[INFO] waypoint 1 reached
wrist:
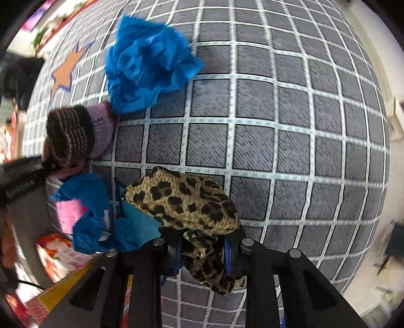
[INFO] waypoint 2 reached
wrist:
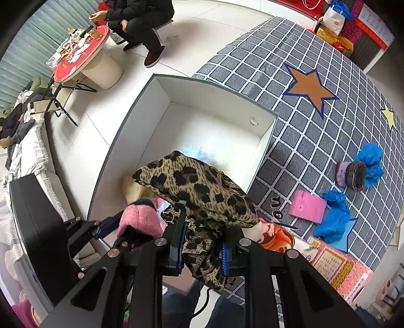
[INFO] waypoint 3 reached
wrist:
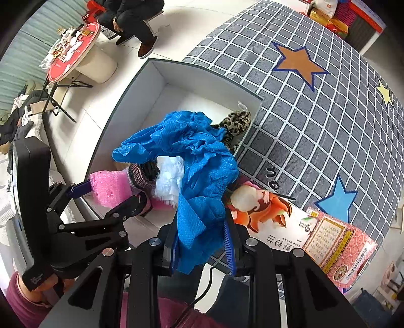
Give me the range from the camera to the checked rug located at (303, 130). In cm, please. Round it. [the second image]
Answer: roughly 26 cm
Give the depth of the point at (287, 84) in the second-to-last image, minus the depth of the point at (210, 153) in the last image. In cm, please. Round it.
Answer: 16 cm
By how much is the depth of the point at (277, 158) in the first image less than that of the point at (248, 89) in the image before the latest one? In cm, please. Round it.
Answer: 15 cm
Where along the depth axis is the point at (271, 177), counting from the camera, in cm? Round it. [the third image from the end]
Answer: roughly 13 cm
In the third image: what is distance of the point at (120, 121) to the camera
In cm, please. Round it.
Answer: roughly 23 cm
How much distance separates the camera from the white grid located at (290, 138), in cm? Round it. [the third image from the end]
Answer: roughly 13 cm
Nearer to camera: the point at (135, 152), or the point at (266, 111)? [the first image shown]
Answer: the point at (266, 111)
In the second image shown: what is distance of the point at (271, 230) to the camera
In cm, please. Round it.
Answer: roughly 19 cm
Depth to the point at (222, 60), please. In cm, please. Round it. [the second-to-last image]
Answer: roughly 29 cm
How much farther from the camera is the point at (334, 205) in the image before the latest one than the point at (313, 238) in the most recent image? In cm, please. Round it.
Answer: 4 cm
